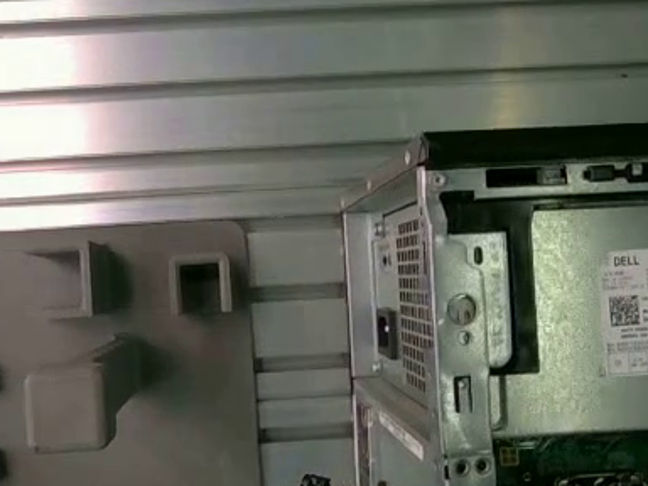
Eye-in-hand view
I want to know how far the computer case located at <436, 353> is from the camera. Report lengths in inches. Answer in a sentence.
The depth is 8.4 in.
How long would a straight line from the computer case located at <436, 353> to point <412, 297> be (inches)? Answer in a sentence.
I'd say 3.3 in.
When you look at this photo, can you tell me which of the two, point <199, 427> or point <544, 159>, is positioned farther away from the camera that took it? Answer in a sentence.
That's point <199, 427>.
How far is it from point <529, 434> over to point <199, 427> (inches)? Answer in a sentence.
It comes to 7.6 in.
